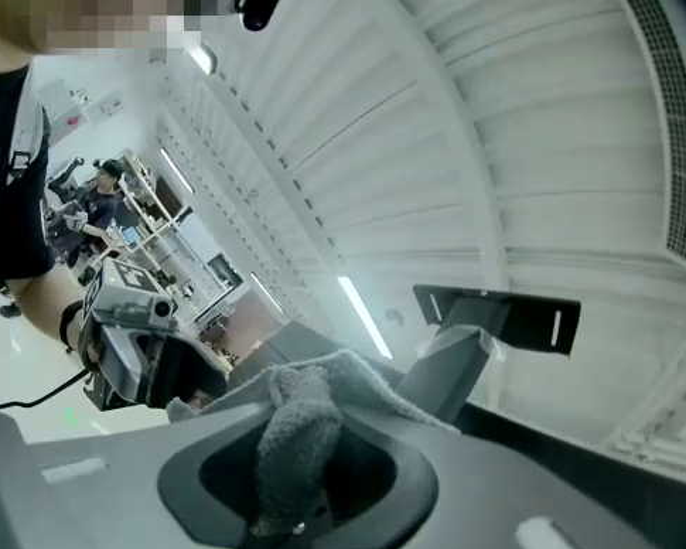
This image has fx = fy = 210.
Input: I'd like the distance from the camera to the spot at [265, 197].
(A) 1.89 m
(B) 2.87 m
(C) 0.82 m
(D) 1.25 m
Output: (B)
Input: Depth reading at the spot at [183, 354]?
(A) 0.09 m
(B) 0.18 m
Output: (B)
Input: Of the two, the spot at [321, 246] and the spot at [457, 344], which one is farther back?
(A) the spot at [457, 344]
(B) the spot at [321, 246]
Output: (B)
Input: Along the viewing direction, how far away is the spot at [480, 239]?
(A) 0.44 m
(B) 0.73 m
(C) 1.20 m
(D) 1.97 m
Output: (C)
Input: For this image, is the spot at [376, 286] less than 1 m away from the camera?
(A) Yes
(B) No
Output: (B)
